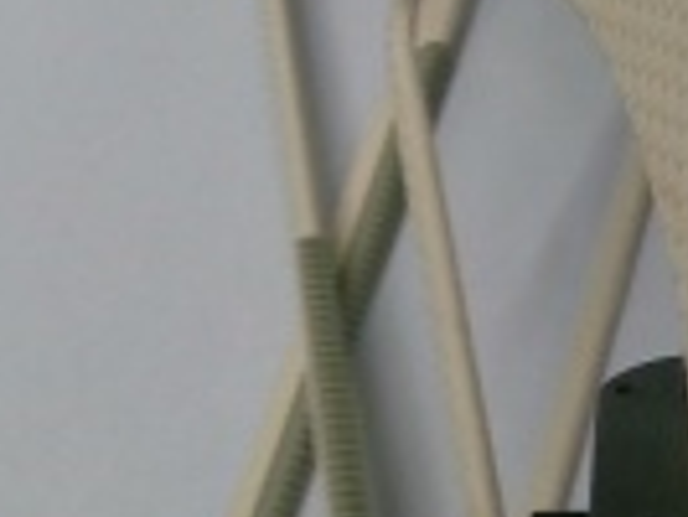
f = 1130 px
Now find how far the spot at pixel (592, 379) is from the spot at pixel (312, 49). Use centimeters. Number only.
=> 11.2
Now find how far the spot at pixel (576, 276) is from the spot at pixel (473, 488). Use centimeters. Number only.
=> 4.1
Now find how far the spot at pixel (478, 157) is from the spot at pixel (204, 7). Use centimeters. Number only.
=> 9.8
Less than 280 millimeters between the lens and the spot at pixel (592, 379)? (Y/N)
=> Y.
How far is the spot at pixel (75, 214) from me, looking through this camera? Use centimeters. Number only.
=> 27.8
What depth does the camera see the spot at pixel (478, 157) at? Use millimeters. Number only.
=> 218
